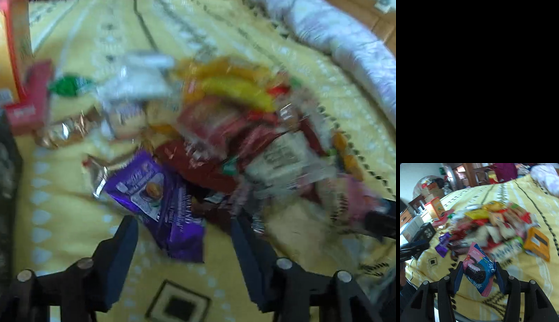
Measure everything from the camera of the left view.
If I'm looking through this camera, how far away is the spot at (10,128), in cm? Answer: The distance between the lens and the spot at (10,128) is 13.5 cm.
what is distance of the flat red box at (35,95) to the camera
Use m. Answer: The estimated depth of the flat red box at (35,95) from the camera is 0.213 m.
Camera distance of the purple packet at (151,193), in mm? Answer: Along the camera's viewing axis, the purple packet at (151,193) is 172 mm out.
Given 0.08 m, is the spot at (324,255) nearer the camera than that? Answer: No
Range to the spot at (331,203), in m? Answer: Relative to the camera, the spot at (331,203) sits at a depth of 0.215 m.
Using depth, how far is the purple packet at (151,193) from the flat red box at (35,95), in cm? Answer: Measured point to point, the purple packet at (151,193) and the flat red box at (35,95) are 21.3 cm apart.
